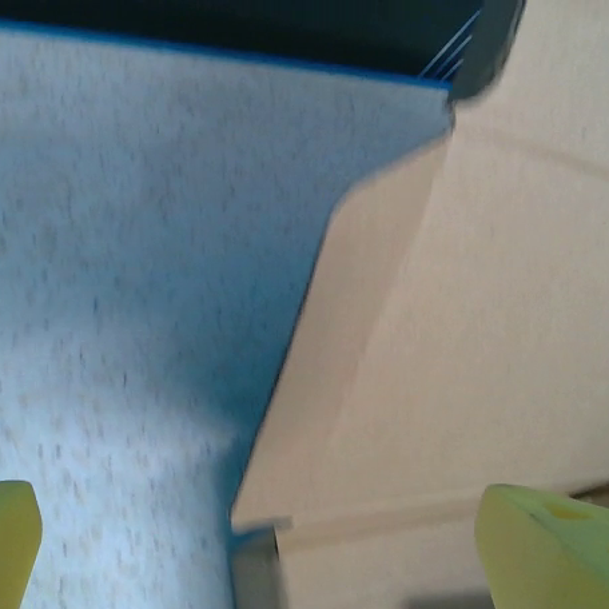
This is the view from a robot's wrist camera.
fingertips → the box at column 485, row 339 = 149 millimetres
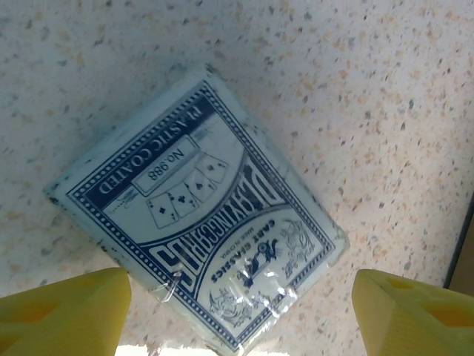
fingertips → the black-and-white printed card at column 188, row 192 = 34 millimetres
